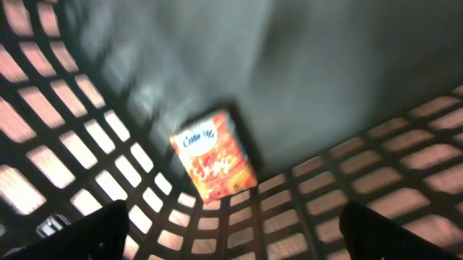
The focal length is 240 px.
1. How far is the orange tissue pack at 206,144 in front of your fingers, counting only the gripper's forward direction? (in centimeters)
10.5
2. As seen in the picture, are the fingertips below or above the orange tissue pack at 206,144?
below
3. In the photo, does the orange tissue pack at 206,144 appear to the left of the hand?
yes
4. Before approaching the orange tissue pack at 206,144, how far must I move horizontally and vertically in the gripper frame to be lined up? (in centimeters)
left 2.2, down 2.7
